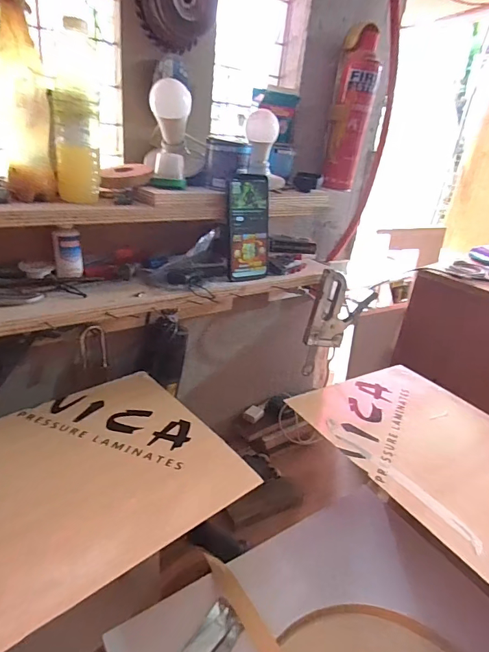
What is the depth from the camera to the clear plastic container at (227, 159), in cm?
65.3
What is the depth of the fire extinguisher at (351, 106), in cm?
82.3
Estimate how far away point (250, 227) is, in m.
0.66
